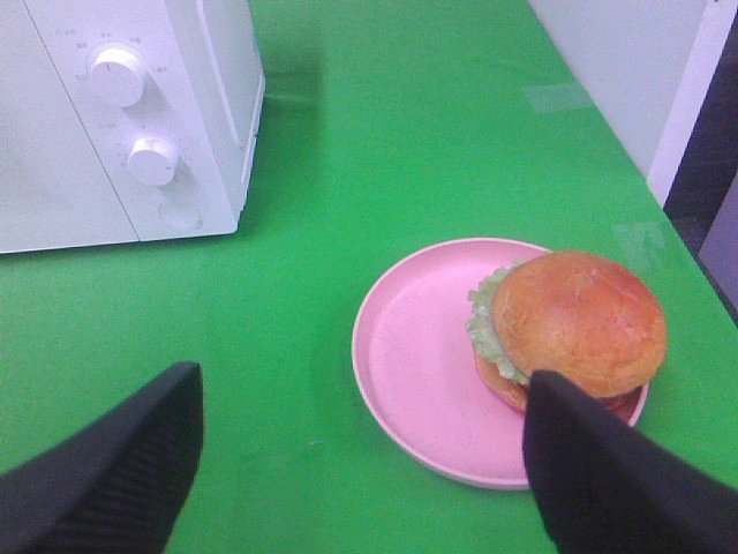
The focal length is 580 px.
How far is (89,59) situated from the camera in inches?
16.11

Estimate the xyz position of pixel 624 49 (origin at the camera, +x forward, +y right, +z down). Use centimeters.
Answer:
(58.5, 25.6, -20.8)

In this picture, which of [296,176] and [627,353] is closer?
[627,353]

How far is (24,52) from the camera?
0.404 meters

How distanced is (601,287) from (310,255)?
267mm

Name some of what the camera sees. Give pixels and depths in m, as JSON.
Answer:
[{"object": "round pink plastic plate", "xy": [415, 359], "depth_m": 0.438}]

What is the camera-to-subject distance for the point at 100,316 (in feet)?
1.620

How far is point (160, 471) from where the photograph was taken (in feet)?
0.313

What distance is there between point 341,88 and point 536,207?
31.4 centimetres

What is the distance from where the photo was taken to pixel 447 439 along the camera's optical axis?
391 mm

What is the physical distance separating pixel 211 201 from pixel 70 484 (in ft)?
1.476

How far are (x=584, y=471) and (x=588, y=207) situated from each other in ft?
1.593

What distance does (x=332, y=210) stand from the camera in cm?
56.7

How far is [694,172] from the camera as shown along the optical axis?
60.87 inches

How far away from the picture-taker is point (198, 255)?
536 millimetres

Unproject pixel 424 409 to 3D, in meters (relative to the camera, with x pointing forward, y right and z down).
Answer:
(0.408, 0.039, 0.108)

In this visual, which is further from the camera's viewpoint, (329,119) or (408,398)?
(329,119)

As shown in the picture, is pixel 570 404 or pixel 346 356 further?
pixel 346 356
